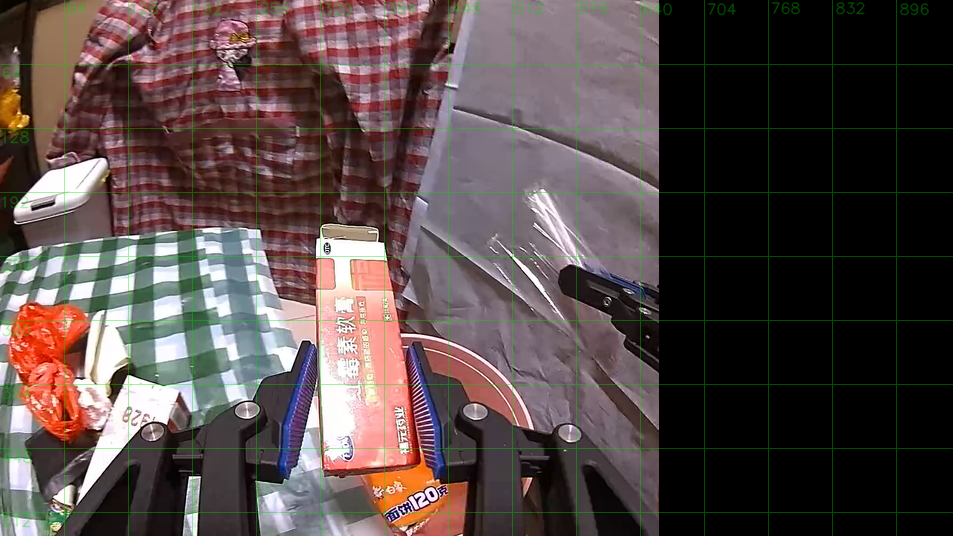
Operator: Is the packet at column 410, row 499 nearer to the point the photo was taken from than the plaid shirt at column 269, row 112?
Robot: Yes
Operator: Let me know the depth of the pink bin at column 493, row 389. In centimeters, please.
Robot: The range from the camera to the pink bin at column 493, row 389 is 33.4 centimetres.
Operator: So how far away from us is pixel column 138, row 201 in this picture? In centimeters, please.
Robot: Pixel column 138, row 201 lies at roughly 68.3 centimetres from the camera.
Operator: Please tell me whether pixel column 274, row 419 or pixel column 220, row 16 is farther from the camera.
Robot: Between pixel column 220, row 16 and pixel column 274, row 419, the one that lies farther from the camera is pixel column 220, row 16.
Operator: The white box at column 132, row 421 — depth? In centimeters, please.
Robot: Relative to the camera, the white box at column 132, row 421 sits at a depth of 17.6 centimetres.
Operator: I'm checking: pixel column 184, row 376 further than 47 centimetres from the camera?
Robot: No
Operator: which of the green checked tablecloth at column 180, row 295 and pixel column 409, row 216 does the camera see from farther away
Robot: Given the green checked tablecloth at column 180, row 295 and pixel column 409, row 216, the farther one from the lens is pixel column 409, row 216.
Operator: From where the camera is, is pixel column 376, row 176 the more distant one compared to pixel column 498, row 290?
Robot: Yes
